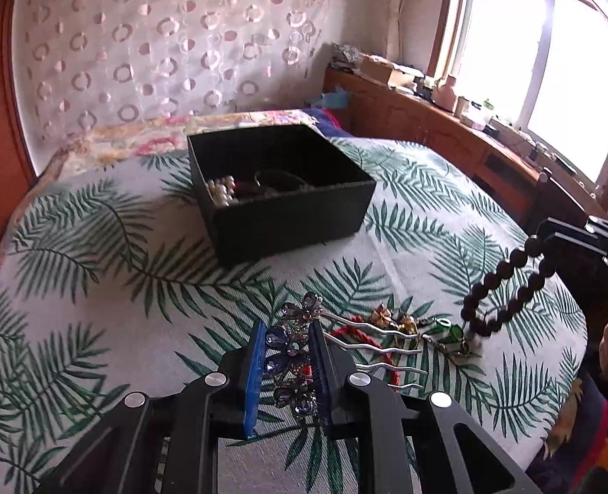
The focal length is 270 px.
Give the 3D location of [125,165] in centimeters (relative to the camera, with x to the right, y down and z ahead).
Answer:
(-22.6, -10.9, 27.6)

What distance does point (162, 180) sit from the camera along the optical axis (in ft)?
0.855

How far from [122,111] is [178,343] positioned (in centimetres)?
205.0

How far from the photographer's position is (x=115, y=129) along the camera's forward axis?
0.983 meters

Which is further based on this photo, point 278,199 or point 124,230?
point 124,230

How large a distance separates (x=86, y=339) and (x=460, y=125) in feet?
5.100

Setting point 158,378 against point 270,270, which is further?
point 270,270

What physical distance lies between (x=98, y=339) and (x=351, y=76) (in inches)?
84.09

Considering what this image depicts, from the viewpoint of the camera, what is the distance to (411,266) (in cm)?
22.3

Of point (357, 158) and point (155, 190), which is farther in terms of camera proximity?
point (357, 158)

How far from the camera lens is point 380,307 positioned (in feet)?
0.590

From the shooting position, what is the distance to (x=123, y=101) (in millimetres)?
1365

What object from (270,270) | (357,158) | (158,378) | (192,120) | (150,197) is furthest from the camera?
(192,120)

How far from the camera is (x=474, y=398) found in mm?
140

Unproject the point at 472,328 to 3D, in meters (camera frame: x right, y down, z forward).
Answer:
(0.134, 0.062, 0.173)

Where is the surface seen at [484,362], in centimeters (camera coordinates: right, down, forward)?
(14.6, 8.9, 16.2)

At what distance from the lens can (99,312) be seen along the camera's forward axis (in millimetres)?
142

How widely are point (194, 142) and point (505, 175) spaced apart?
1.334 m

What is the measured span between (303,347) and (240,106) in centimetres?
215.8

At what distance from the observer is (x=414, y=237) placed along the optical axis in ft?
0.826

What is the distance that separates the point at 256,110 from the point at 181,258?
6.858 ft

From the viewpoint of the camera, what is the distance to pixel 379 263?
0.219 meters

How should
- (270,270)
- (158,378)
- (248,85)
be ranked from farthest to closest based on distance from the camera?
(248,85) → (270,270) → (158,378)
